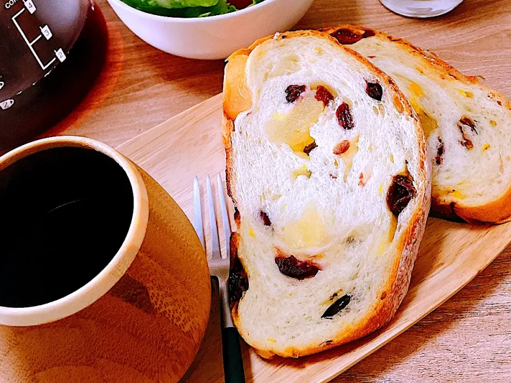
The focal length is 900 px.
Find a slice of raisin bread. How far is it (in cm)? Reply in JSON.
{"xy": [320, 194], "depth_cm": 36.0}
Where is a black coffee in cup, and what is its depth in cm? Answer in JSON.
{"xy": [44, 226], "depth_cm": 31.4}
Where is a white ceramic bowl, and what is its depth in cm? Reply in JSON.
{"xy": [236, 22], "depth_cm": 41.0}
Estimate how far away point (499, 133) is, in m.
0.38
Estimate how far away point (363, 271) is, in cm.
34.2
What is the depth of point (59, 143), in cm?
30.3
